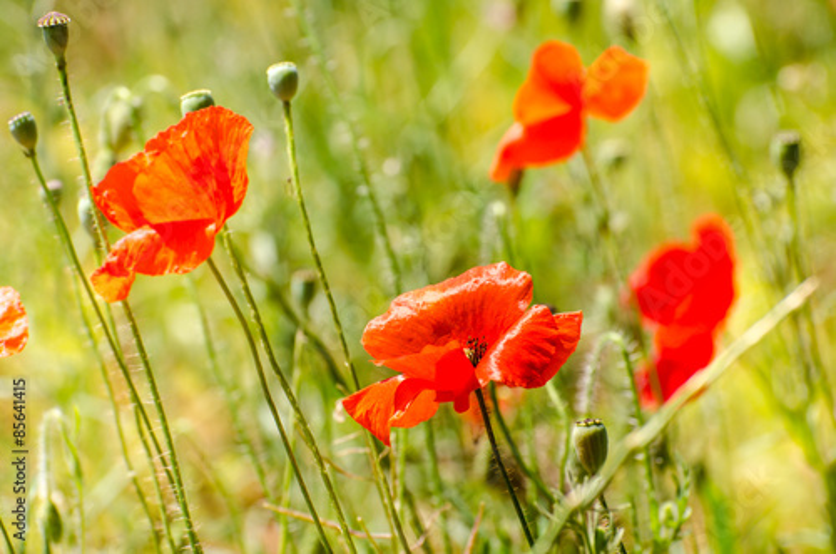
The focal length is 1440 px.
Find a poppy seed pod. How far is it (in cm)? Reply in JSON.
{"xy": [591, 444], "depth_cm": 40.2}
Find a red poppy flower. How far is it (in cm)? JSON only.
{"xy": [460, 347], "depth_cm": 39.9}
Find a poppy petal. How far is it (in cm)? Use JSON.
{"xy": [450, 312], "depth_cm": 40.0}
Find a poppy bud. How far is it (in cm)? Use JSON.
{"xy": [117, 119], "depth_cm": 52.3}
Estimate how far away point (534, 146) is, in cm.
54.3
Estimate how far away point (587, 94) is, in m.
0.547
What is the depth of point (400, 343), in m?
0.402
